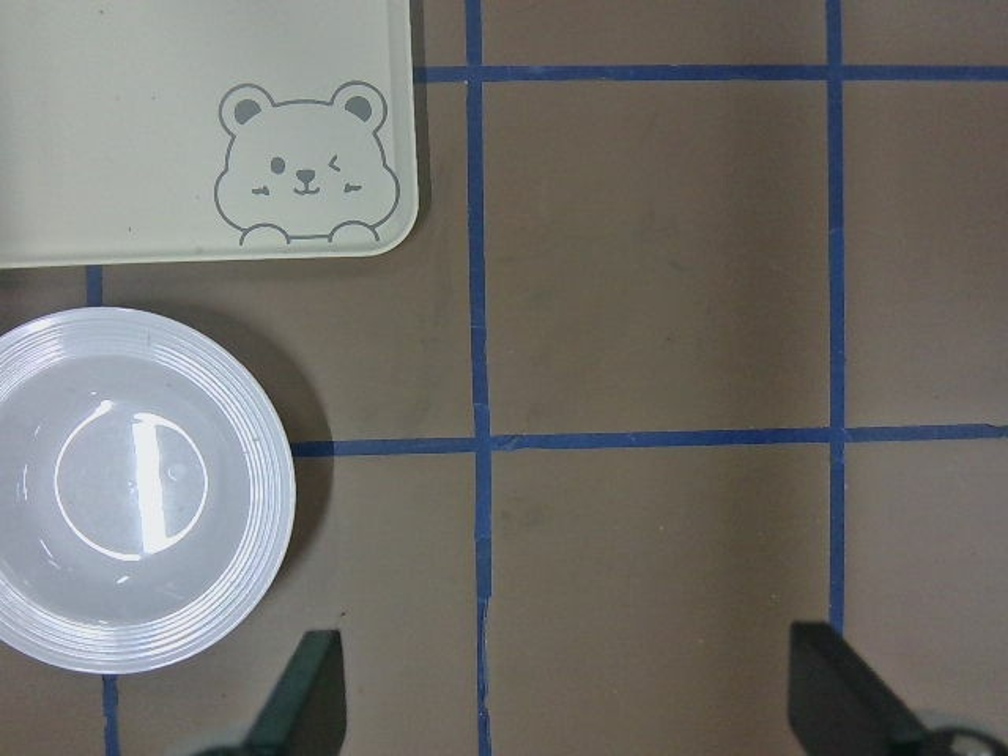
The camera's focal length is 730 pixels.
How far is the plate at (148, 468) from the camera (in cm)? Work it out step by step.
Actual size ≈ 21.8 cm
Opposite edges: (147, 314), (147, 668)
Size in pixels = 668 - 314 = 354 px
Depth = focal length × actual size / size in pixels = 730 × 21.8 / 354 = 45.0 cm
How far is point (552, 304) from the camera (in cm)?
47.7
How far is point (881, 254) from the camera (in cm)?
48.4
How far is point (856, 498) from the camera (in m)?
0.491
